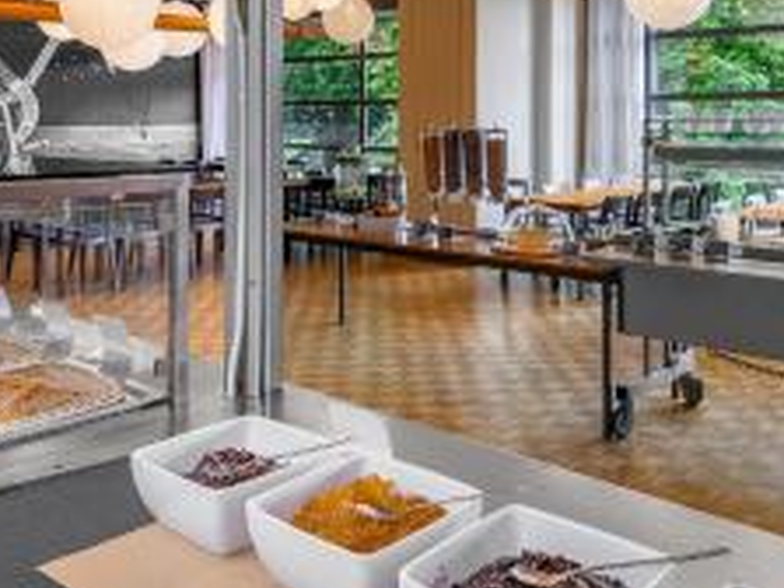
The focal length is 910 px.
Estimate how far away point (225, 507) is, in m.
0.954
